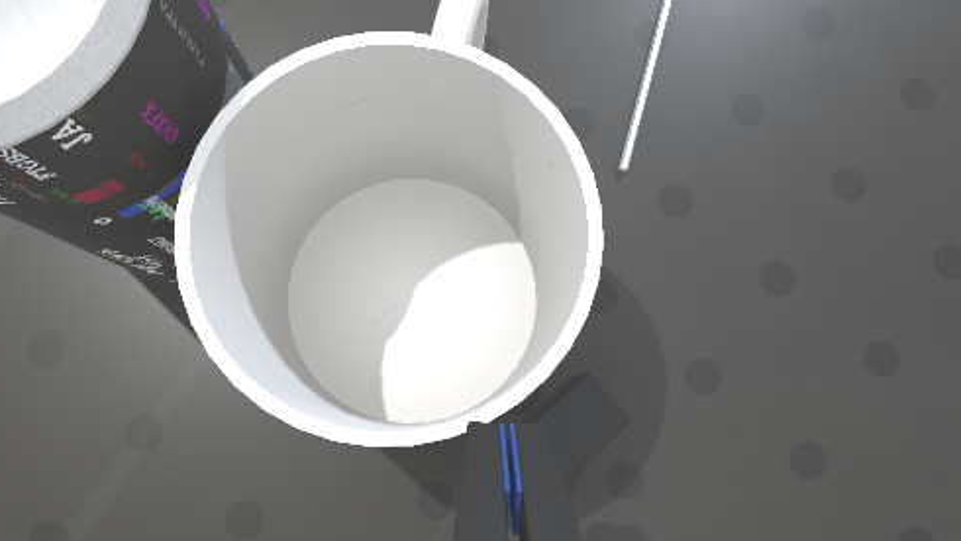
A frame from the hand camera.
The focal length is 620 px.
sideways alignment to the driver bit: Right 6 centimeters.
measured fingertip distance to the can: 11 centimeters.
required lateral move for the mug: Left.
the point at (754,477) side relative to gripper (left/right): Right.
EE vertical move in image to aim at the mug: Up.
